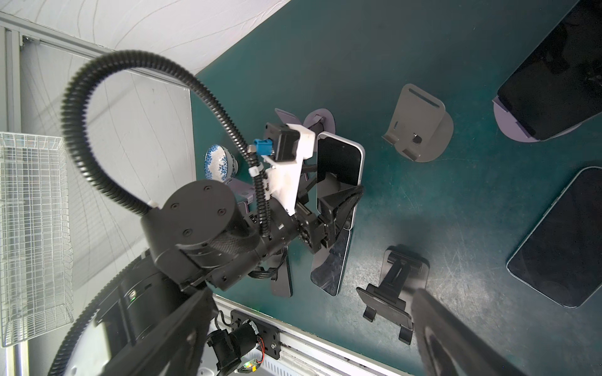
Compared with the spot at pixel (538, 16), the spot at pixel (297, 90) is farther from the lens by 233 mm.
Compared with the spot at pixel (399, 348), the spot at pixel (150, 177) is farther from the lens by 319 mm.
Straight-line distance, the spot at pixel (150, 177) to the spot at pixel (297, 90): 555 mm.
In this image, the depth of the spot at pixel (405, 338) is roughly 290 mm.
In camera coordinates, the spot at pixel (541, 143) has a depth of 263 mm.
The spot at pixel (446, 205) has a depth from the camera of 323 mm.
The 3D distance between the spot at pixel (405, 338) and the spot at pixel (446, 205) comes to 188 mm.
